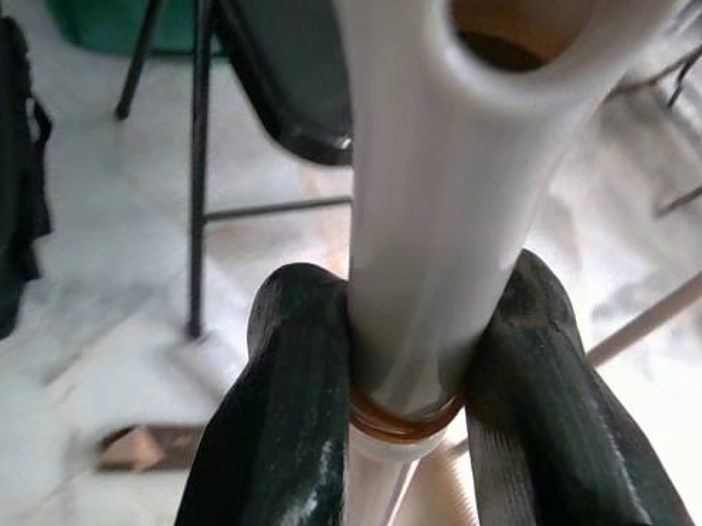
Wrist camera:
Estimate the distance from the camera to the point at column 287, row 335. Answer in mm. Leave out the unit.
70
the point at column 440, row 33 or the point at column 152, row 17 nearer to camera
point at column 440, row 33
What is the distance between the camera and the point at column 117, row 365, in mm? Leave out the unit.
800
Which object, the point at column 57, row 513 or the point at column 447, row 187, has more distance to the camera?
point at column 57, row 513
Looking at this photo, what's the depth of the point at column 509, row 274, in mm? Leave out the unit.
78
